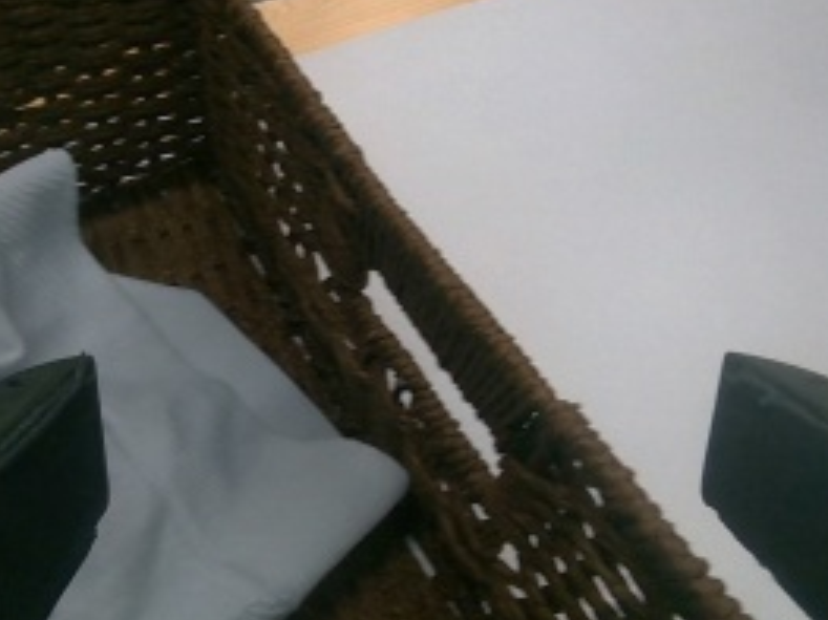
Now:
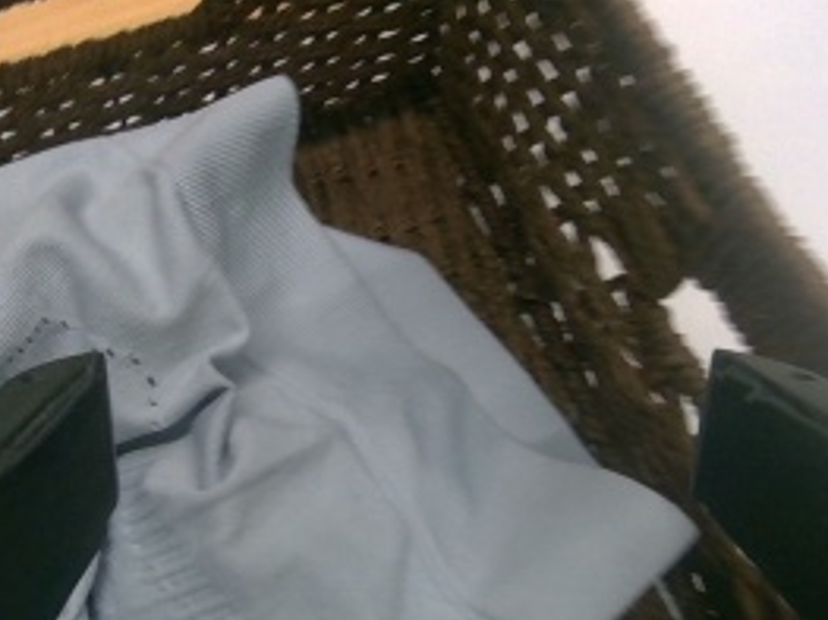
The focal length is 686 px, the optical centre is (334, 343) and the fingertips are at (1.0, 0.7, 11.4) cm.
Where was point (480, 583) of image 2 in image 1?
[227, 542]
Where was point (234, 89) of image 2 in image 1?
[19, 163]
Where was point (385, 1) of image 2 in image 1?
[155, 90]
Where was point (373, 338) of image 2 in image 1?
[153, 360]
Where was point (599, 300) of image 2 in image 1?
[321, 300]
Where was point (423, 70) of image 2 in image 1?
[204, 148]
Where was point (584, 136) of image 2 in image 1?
[292, 172]
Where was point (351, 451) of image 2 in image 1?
[112, 443]
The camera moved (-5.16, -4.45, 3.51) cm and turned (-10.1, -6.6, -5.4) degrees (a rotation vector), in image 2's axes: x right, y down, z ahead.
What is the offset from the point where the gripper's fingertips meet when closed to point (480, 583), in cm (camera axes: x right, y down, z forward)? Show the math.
Same point in image 1: (227, 542)
Lens distortion: small
With the camera's turn undone = (227, 542) rotated by (10.1, 6.6, 5.4) degrees = (297, 408)
Parallax in x = 297 - 480 = -183 px
Pixels from centre = 297 - 334 = -37 px
Depth = (focal length * move right - pixels from centre * move ahead) / parallax = (686 * (-5.16) - (-37) * 3.51) / (-183) = (-3539.76 - (-129.87)) / (-183) = -3409.89 / (-183) = 18.6 cm
Right of the camera = (x - centre x) * depth / focal length = (480 - 334) * 18.6 / 686 = 4.0 cm
Down from the camera = (y - centre y) * depth / focal length = (583 - 343) * 18.6 / 686 = 6.5 cm
From the fingertips = (right, down, depth) - fingertips = (4.0, 6.5, 18.6) - (1.0, 0.7, 11.4) = (3.0, 5.8, 7.2) cm
Would the fingertips close on that exact spot? no
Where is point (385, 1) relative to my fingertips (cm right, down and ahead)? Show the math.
Same point in image 1: (155, 90)
Lens distortion: small
With the camera's turn undone = (155, 90) rotated by (10.1, 6.6, 5.4) degrees = (257, -64)
Parallax in x = 257 - 385 = -128 px
Pixels from centre = 257 - 334 = -77 px
Depth = (focal length * move right - pixels from centre * move ahead) / parallax = (686 * (-5.16) - (-77) * 3.51) / (-128) = (-3539.76 - (-270.27)) / (-128) = -3269.49 / (-128) = 25.5 cm
Right of the camera = (x - centre x) * depth / focal length = (385 - 334) * 25.5 / 686 = 1.9 cm
Down from the camera = (y - centre y) * depth / focal length = (1 - 343) * 25.5 / 686 = -12.7 cm
From the fingertips = (right, down, depth) - fingertips = (1.9, -12.7, 25.5) - (1.0, 0.7, 11.4) = (0.9, -13.4, 14.1) cm
Would the fingertips close on that exact spot? no
